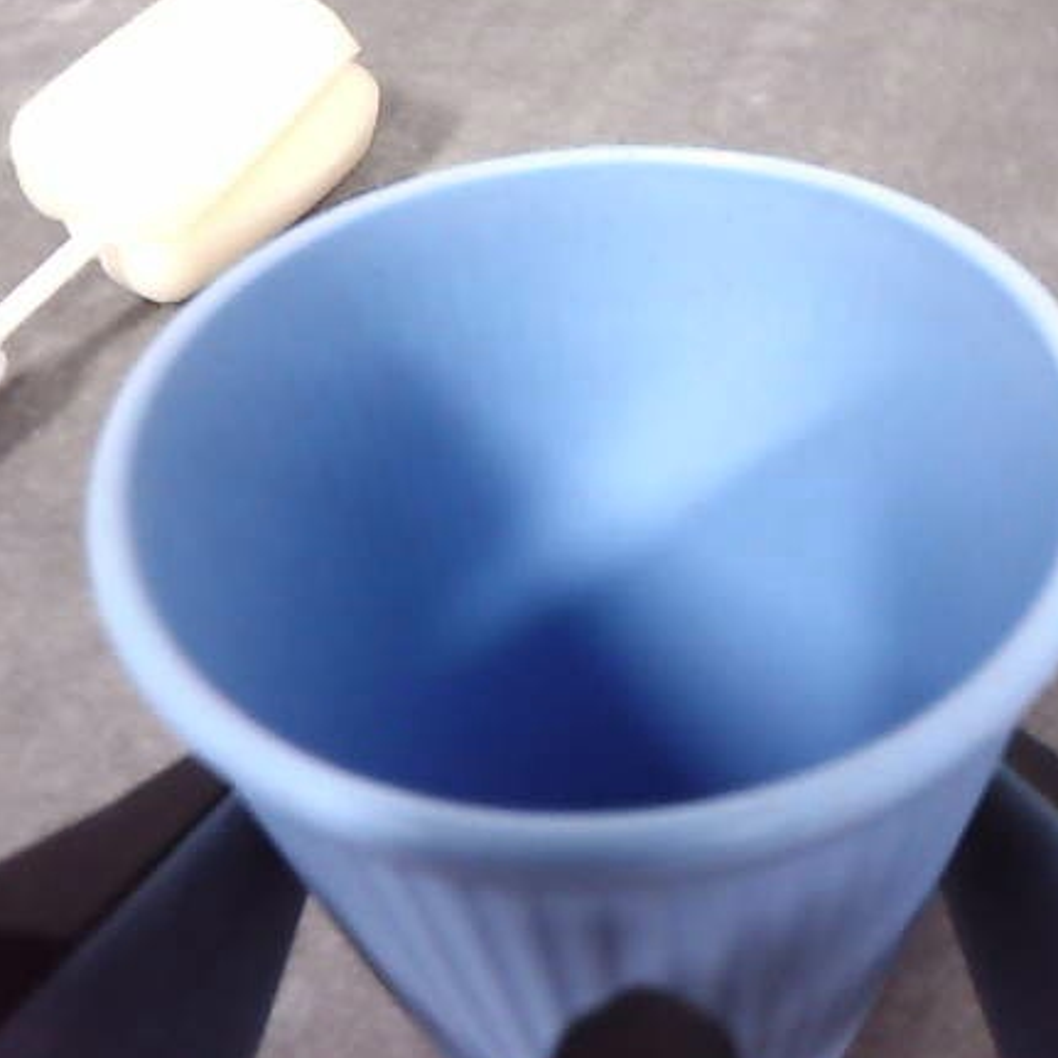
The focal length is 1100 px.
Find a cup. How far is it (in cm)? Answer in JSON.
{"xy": [605, 533], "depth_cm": 13.4}
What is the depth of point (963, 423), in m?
0.098
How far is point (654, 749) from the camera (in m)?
0.150
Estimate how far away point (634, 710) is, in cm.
14.7
